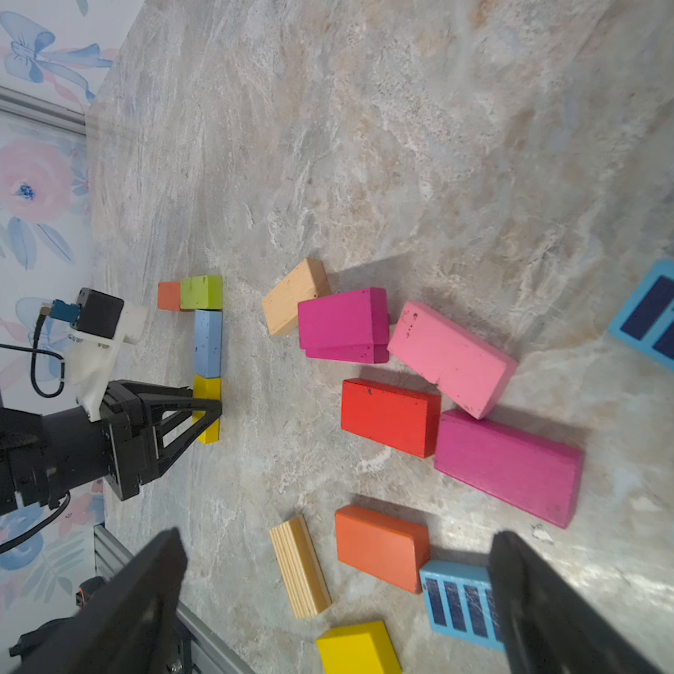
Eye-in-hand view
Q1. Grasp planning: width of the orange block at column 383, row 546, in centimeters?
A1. 3.4 cm.

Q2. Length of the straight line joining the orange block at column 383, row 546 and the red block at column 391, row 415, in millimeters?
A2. 72 mm.

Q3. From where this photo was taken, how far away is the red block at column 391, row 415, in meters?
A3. 0.212 m.

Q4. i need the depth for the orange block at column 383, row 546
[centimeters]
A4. 21.8 cm.

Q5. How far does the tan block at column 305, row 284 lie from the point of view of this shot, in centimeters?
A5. 26.1 cm.

